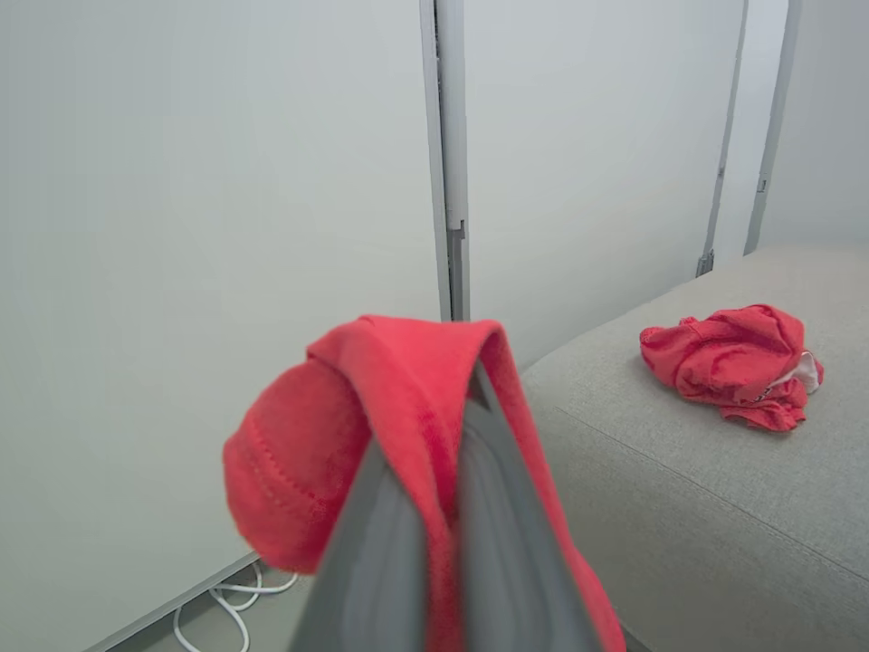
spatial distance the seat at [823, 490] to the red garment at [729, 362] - 5.3 inches
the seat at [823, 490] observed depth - 14.8 inches
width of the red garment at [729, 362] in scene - 6.2 inches
